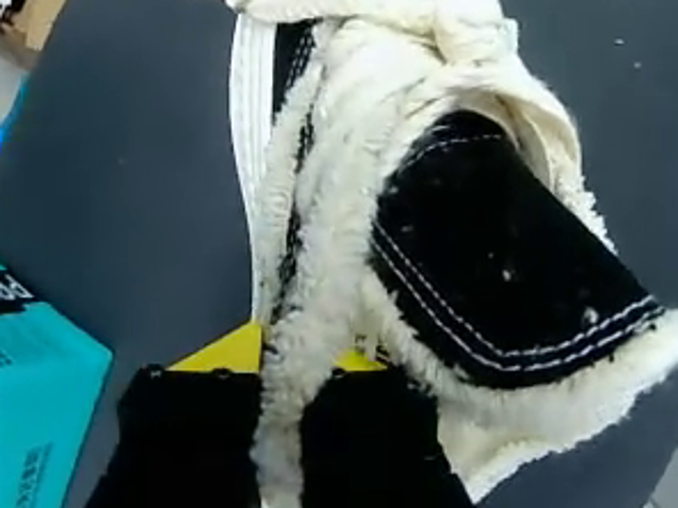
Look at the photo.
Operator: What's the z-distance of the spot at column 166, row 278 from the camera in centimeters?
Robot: Estimated at 37.1cm.
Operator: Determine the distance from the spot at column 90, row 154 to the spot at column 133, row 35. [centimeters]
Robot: The distance is about 11.3cm.
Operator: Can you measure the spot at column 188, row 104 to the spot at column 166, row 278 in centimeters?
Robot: ~14.1cm
